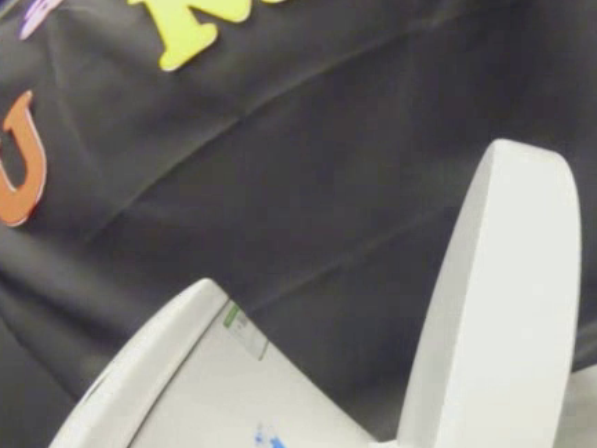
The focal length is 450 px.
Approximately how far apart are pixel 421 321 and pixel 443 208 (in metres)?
0.333

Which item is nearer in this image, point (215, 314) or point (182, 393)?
point (182, 393)

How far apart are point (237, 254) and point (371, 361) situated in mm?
468

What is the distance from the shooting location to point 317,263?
100.3 cm

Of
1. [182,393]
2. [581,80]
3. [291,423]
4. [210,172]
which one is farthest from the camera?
[210,172]

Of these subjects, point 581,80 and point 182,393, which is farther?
point 581,80

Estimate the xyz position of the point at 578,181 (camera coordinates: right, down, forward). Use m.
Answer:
(0.554, -0.126, 0.786)

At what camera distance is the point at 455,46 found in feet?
2.458

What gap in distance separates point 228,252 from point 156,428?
69.0 centimetres

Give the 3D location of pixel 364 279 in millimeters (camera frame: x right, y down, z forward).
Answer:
(153, 144, 997)

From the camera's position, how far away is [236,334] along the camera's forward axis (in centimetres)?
51.2

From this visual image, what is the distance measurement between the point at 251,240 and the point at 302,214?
0.137 metres

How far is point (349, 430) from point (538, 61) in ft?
2.616

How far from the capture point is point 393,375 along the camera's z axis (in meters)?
1.090

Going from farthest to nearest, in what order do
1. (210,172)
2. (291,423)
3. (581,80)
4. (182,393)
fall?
(210,172) > (581,80) > (291,423) > (182,393)

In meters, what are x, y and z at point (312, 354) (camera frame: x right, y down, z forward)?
(0.026, 0.378, 1.113)

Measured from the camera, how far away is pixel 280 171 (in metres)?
0.923

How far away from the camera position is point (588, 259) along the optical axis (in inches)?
32.67

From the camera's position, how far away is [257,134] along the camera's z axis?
0.897 m

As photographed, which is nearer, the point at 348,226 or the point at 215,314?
the point at 215,314

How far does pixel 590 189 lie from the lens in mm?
779

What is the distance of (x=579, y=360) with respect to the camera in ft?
2.800

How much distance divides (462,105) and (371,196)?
275mm
